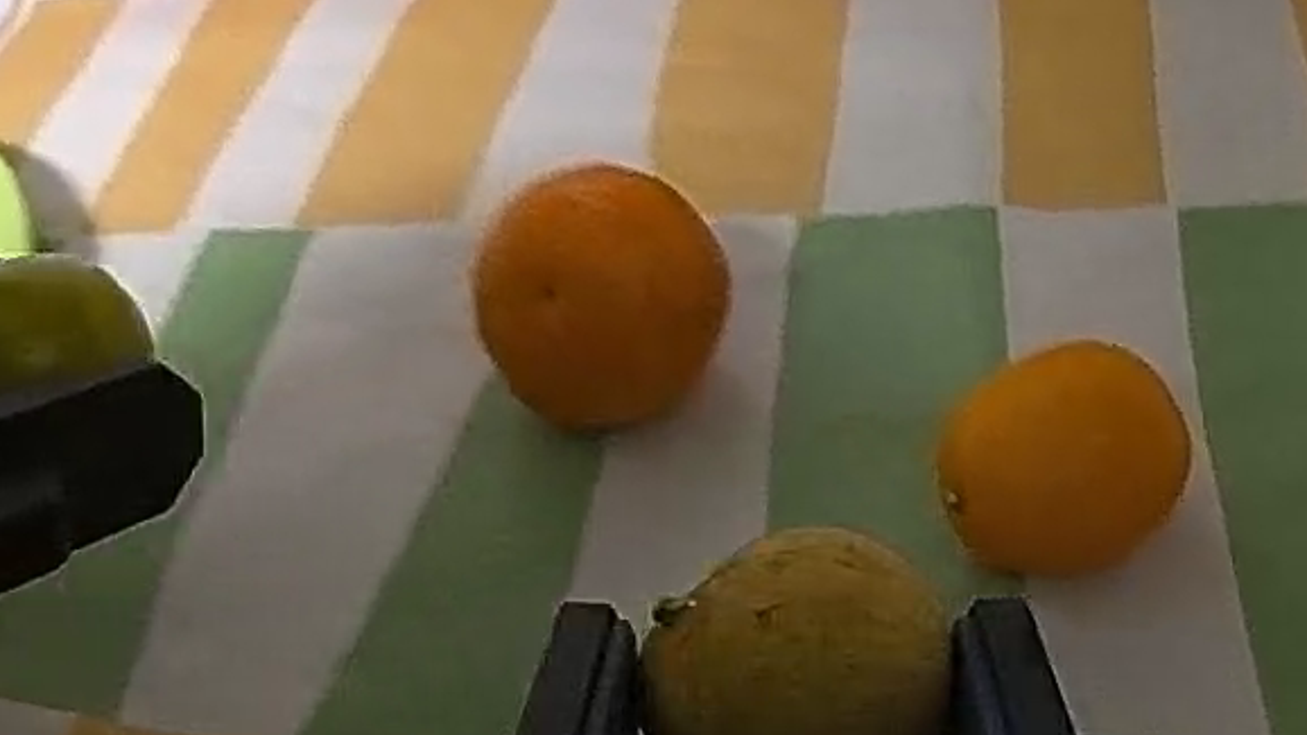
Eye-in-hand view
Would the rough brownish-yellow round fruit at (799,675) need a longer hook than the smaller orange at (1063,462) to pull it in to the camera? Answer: no
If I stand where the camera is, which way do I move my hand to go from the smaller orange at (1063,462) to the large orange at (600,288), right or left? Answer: left
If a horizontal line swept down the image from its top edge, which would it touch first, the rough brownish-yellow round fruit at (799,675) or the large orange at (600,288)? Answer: the large orange
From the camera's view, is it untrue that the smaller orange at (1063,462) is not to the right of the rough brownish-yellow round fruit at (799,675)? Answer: yes
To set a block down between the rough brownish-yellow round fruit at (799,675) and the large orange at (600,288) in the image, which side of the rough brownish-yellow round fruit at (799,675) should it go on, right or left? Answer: left
